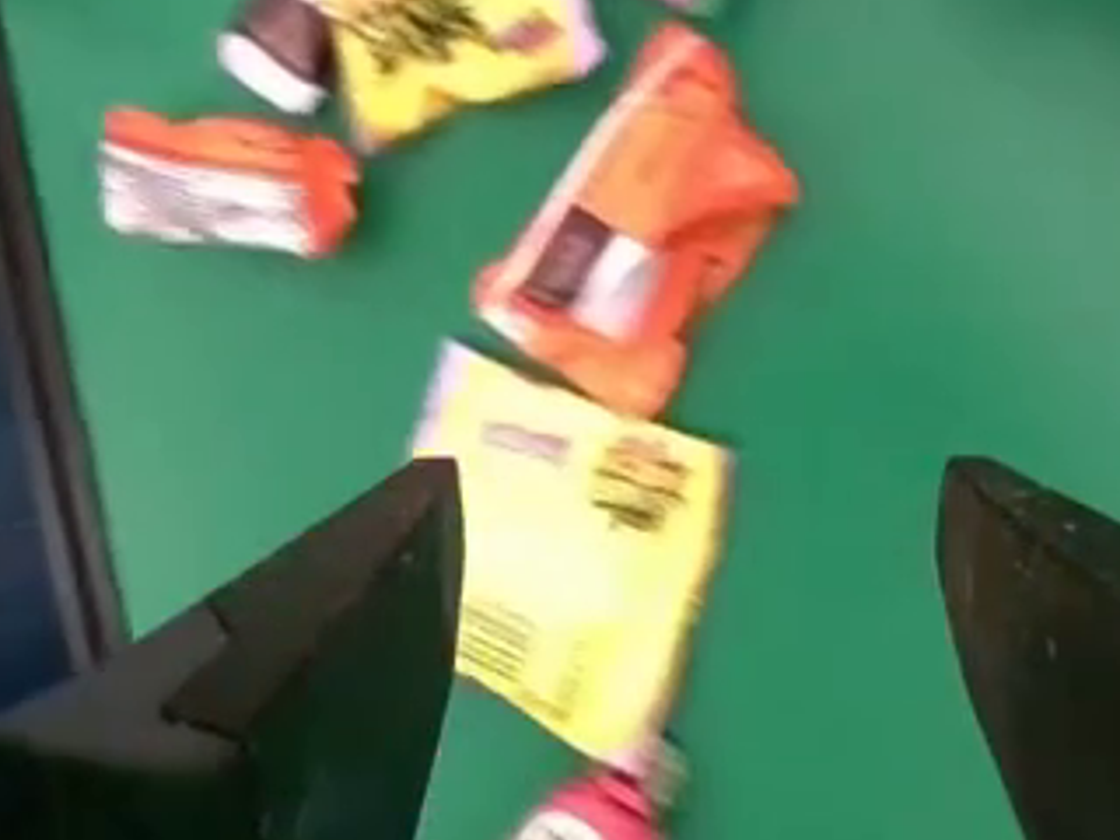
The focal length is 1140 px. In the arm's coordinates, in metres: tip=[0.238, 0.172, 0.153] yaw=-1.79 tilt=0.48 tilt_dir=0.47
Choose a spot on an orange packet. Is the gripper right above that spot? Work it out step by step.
Orange packet: at (628, 232)
Where the gripper would land: (870, 403)
Error right in the picture ≈ -0.051 m
Error up in the picture ≈ 0.038 m
Picture right, in the arm's axes = (cos(yaw), sin(yaw)) = (cos(-1.79), sin(-1.79)) = (-0.217, -0.976)
Picture up, in the arm's axes = (-sin(yaw), cos(yaw)) = (0.976, -0.217)
Move = error right · picture right + error up · picture up = -0.051 · (-0.217, -0.976) + 0.038 · (0.976, -0.217) = (0.048, 0.042) m
Goal = tip + move = (0.238, 0.172) + (0.048, 0.042) = (0.286, 0.214) m
Distance to move = √(0.048² + 0.042²) = 0.064 m
Lined up (within 0.02 m)? 0.064 ≥ 0.02, so no
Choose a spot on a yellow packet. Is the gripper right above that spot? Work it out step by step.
Yellow packet: at (582, 533)
Where the gripper would land: (870, 403)
Error right in the picture ≈ -0.065 m
Error up in the picture ≈ -0.032 m
Picture right, in the arm's axes = (cos(yaw), sin(yaw)) = (cos(-1.79), sin(-1.79)) = (-0.217, -0.976)
Picture up, in the arm's axes = (-sin(yaw), cos(yaw)) = (0.976, -0.217)
Move = error right · picture right + error up · picture up = -0.065 · (-0.217, -0.976) + (-0.032) · (0.976, -0.217) = (-0.017, 0.070) m
Goal = tip + move = (0.238, 0.172) + (-0.017, 0.070) = (0.221, 0.242) m
Distance to move = √((-0.017)² + 0.070²) = 0.072 m
Lined up (within 0.02 m)? 0.072 ≥ 0.02, so no
